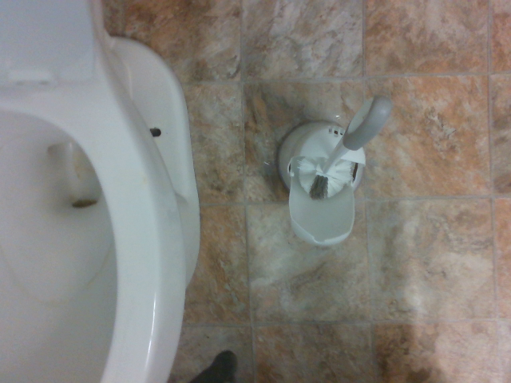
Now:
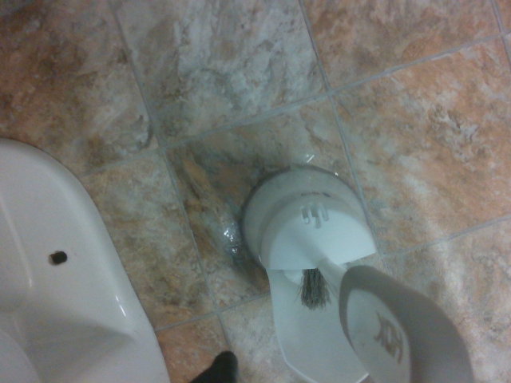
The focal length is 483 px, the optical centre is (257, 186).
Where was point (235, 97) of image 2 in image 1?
[301, 62]
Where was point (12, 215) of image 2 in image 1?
[132, 94]
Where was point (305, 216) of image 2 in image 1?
[330, 131]
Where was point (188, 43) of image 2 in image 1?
[282, 17]
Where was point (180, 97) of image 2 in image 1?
[265, 51]
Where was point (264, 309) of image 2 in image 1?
[276, 212]
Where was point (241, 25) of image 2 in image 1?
[320, 16]
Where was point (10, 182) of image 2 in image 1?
[138, 73]
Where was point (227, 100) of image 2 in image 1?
[295, 62]
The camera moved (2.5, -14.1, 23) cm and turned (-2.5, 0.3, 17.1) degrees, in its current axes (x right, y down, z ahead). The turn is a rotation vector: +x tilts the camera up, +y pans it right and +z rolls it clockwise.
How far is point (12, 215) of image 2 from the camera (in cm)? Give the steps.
In image 1: (132, 94)
Lens distortion: small
Without the rotation = (132, 94) rotated by (2.5, -0.3, -17.1) degrees = (104, 114)
Shift in y = 114 − 215 = -101 px
Pixels from centre = 114 − 186 = -72 px
Depth = (focal length × move down − pixels from centre × move ahead) ÷ shift = (483 × (-14.1) − (-72) × 23) ÷ (-101) = (-6810.3 − (-1656)) ÷ (-101) = -5154.3 ÷ (-101) = 51.0 cm
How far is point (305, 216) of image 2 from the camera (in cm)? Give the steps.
In image 1: (330, 131)
Lens distortion: small
Without the rotation = (330, 131) rotated by (2.5, -0.3, -17.1) degrees = (305, 91)
Shift in y = 91 − 216 = -125 px
Pixels from centre = 91 − 186 = -95 px
Depth = (focal length × move down − pixels from centre × move ahead) ÷ shift = (483 × (-14.1) − (-95) × 23) ÷ (-125) = (-6810.3 − (-2185)) ÷ (-125) = -4625.3 ÷ (-125) = 37.0 cm
